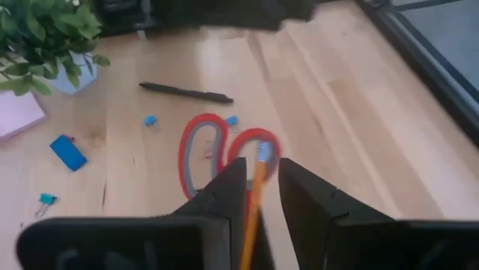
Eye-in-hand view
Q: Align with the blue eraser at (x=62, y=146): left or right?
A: left
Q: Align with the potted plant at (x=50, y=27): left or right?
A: left
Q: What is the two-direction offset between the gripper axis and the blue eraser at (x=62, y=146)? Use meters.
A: left by 0.235 meters; down by 0.067 meters
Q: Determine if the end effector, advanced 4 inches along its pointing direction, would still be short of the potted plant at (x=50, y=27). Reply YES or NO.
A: YES
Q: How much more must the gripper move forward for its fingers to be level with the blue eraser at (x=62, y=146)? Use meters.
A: roughly 0.186 meters
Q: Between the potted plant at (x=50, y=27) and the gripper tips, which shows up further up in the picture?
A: the potted plant at (x=50, y=27)
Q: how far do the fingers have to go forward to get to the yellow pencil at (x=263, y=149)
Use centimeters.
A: roughly 5.6 centimeters
